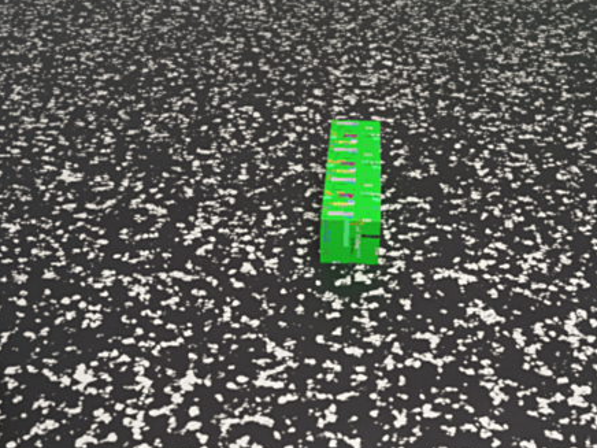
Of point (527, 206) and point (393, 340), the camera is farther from point (527, 206).
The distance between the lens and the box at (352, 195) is 738 mm.
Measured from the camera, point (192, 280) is 701 mm away.
